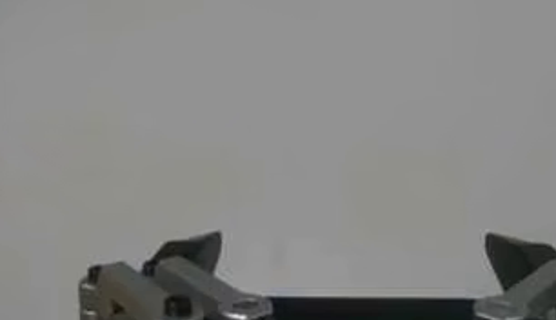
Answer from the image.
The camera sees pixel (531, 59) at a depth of 13.4 in.
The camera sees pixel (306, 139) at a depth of 13.4 in.
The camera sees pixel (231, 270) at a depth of 11.5 in.
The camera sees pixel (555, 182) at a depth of 11.0 in.
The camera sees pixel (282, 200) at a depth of 12.4 in.
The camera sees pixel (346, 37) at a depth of 15.7 in.
